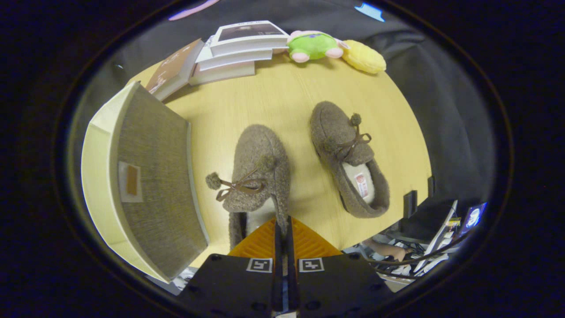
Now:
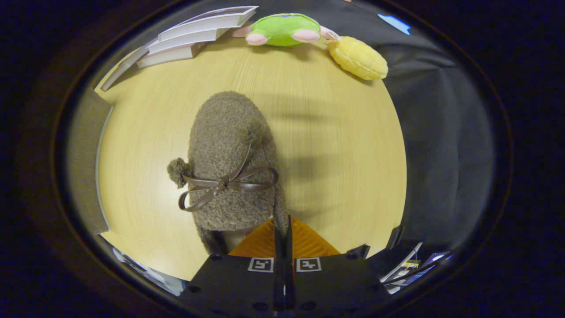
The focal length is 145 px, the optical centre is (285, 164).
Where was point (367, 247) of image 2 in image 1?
[415, 193]
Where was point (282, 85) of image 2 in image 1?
[331, 91]
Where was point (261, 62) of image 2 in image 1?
[304, 75]
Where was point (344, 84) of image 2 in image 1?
[362, 81]
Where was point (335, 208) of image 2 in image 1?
[389, 162]
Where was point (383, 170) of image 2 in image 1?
[406, 135]
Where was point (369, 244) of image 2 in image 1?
[416, 189]
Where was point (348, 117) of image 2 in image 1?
[374, 104]
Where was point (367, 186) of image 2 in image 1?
[400, 146]
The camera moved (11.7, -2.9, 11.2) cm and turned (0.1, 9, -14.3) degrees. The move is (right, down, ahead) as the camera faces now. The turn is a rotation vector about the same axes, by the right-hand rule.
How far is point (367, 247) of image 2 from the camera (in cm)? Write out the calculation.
Match in image 1: (415, 193)
Lens distortion: too large to triangulate
Estimated depth ~ 21.7 cm
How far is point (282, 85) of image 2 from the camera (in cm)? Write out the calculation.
Match in image 1: (331, 91)
Lens distortion: too large to triangulate
Estimated depth ~ 20.6 cm
